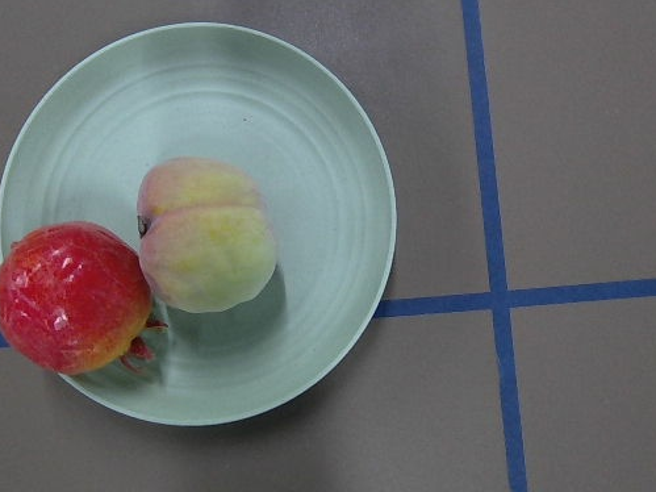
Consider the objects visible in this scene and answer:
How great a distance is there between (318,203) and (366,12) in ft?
0.402

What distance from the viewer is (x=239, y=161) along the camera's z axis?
36.8cm

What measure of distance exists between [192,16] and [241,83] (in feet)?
0.193

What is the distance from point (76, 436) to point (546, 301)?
0.963 feet

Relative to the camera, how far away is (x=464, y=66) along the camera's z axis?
0.374 metres

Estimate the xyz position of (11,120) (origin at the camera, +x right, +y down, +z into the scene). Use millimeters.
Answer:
(-202, -80, 378)

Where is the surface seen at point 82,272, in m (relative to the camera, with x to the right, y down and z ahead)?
(-0.121, 0.013, 0.293)

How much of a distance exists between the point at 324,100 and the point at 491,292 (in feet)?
0.489

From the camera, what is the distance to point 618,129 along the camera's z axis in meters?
0.369

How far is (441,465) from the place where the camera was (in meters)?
0.356

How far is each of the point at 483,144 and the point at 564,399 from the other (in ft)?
0.514

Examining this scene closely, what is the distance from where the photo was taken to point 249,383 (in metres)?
0.347

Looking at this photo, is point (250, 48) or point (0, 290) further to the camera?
point (250, 48)

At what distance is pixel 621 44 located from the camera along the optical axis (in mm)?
373

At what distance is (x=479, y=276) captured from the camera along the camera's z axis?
1.194 feet

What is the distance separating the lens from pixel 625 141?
1.208 ft

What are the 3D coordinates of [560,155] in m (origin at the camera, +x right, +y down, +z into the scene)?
(0.137, -0.053, 0.368)

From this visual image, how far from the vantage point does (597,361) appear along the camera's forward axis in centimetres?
35.9

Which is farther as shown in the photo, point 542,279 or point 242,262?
point 542,279

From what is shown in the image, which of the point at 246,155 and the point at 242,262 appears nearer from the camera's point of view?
the point at 242,262

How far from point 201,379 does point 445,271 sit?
0.157 metres
